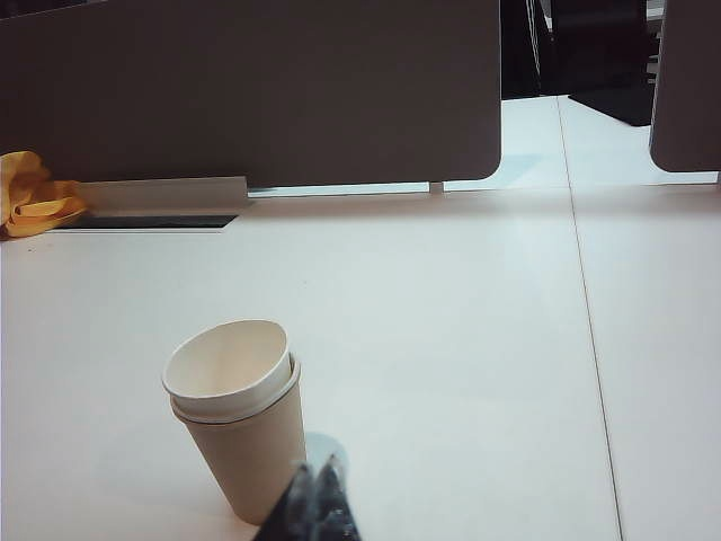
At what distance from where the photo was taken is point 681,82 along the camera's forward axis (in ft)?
2.164

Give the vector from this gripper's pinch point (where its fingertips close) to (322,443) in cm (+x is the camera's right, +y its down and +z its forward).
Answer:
(-2.4, 9.2, 28.3)

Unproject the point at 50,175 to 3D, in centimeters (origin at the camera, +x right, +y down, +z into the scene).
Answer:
(-62.0, -18.3, 100.7)

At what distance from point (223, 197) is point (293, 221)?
0.561 ft

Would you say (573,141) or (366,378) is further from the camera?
(573,141)

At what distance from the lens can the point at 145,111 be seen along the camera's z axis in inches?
34.89

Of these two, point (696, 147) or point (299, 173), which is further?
point (299, 173)

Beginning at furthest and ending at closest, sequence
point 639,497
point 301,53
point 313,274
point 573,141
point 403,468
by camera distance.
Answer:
point 573,141 > point 301,53 > point 313,274 > point 403,468 > point 639,497

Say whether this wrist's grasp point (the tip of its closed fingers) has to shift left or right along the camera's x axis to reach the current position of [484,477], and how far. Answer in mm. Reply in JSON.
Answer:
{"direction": "right", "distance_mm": 86}

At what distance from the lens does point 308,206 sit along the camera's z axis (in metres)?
0.853

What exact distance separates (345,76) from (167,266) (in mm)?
380

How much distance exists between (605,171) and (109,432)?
0.766 metres

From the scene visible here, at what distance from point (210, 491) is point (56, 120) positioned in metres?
0.858

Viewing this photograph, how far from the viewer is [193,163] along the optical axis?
3.008 feet

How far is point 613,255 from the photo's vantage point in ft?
1.883

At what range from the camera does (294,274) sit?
0.634m

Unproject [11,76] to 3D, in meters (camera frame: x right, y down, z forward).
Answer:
(-0.637, -0.346, 0.917)

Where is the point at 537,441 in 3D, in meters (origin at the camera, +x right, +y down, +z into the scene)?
(0.118, 0.119, 0.355)

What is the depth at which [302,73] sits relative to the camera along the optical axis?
784 mm

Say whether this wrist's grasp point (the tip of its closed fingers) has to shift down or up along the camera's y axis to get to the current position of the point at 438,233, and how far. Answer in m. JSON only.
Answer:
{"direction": "up", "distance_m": 0.084}

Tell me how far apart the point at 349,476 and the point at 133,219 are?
2.391ft

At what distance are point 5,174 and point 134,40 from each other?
33.7 cm

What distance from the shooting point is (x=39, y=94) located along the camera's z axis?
92.2cm

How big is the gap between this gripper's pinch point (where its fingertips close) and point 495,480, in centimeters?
27.1

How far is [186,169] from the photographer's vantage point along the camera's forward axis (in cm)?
92.8

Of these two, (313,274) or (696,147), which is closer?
(313,274)

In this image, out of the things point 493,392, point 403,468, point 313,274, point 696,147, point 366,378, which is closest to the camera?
point 403,468
